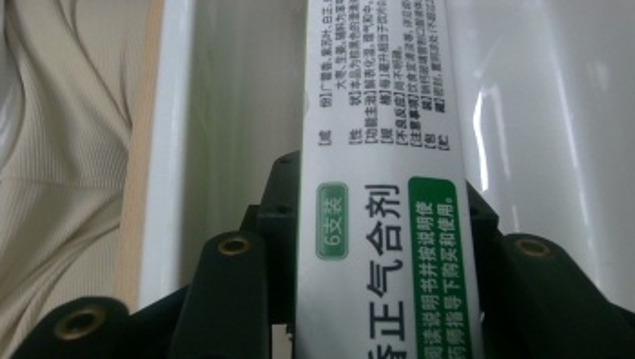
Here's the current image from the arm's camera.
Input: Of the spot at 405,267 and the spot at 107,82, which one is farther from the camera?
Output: the spot at 107,82
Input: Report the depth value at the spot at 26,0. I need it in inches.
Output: roughly 11.3 inches
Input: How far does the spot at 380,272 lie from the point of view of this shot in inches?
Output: roughly 2.7 inches
